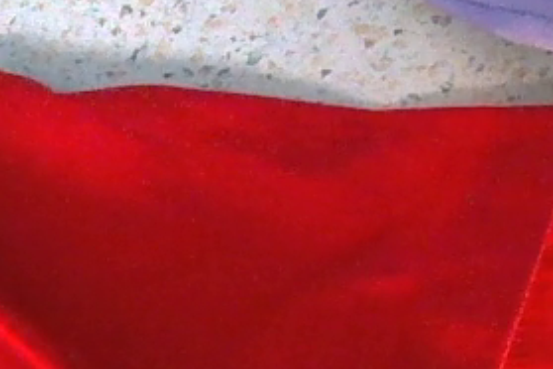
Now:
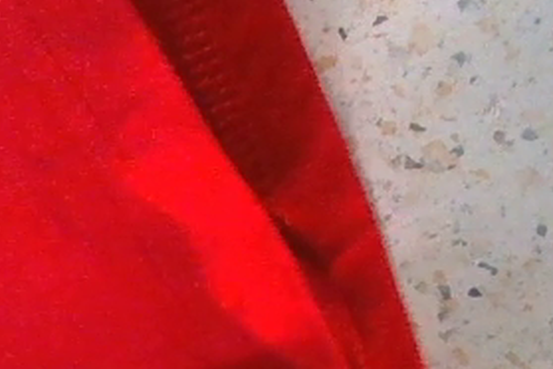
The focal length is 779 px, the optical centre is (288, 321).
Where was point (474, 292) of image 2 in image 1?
out of view
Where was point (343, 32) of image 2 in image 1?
out of view
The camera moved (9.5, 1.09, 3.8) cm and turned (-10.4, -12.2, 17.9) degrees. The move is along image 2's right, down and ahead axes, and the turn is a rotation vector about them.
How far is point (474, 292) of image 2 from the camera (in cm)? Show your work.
Same point in image 1: out of view, so can't triangulate
Depth ≈ 11.2 cm
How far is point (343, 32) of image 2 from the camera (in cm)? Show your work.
Same point in image 1: out of view, so can't triangulate
Depth ≈ 11.2 cm
